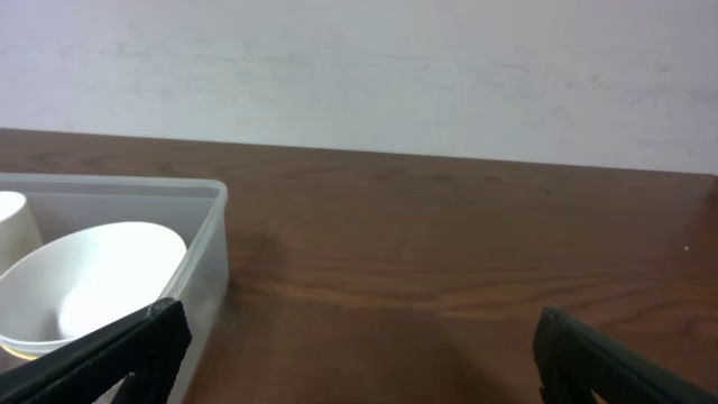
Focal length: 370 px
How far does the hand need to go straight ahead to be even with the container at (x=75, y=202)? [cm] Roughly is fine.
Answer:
20 centimetres
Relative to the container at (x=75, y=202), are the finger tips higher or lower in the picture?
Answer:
lower
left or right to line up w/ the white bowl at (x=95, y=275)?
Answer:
left
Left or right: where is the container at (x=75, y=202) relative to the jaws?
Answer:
left
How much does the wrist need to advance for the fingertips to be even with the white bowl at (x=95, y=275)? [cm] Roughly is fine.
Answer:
15 centimetres
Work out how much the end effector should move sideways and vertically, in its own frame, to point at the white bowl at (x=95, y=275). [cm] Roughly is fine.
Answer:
left 20 centimetres / down 10 centimetres
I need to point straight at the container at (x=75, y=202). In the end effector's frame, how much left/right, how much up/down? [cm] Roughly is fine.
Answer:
left 24 centimetres / down 6 centimetres
